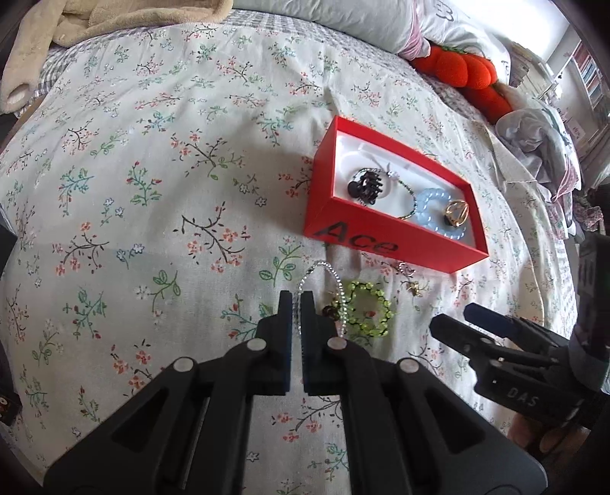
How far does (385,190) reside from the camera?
188mm

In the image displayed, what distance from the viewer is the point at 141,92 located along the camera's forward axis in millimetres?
215

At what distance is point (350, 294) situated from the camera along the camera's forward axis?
182 mm

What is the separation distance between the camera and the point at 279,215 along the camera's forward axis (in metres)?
0.195

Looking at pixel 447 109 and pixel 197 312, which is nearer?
pixel 197 312

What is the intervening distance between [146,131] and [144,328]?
0.623 ft

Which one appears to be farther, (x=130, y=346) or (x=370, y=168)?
(x=370, y=168)

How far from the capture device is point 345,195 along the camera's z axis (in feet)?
0.554

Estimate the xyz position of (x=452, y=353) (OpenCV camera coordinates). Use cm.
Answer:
(16.0, 11.4, 17.7)

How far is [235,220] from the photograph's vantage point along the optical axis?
18.1cm

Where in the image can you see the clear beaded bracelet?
(320, 274)

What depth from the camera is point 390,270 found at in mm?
195

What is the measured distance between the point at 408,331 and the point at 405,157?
6.44 inches

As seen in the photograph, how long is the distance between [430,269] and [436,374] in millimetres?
109

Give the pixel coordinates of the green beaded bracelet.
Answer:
[368,314]

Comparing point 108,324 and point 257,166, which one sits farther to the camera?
point 257,166

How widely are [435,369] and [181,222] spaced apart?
10.02 inches

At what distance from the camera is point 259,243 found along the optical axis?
0.589 ft

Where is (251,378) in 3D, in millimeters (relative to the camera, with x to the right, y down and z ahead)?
(-14, 46, 67)
